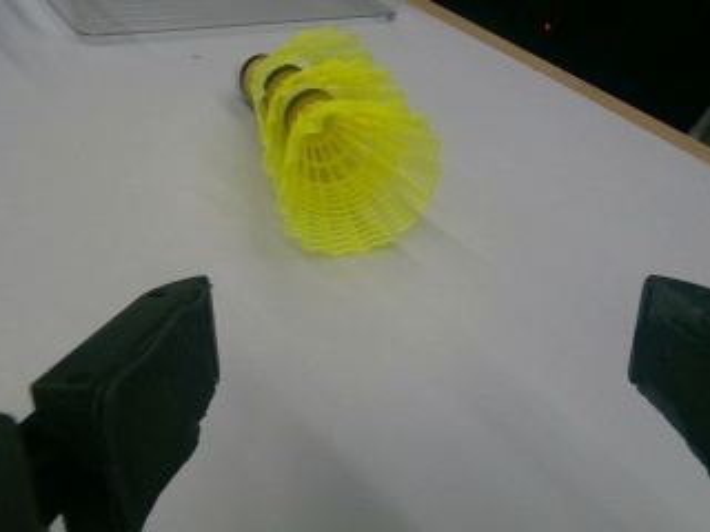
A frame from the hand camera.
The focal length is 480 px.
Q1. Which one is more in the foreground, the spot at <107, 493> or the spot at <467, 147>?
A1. The spot at <107, 493>

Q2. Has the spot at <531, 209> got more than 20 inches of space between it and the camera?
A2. Nope

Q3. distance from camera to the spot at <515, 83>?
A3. Around 14.3 inches

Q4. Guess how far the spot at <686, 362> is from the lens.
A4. Around 3.0 inches

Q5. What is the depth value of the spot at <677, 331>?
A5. Around 3.1 inches

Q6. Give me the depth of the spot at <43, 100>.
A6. Around 9.2 inches

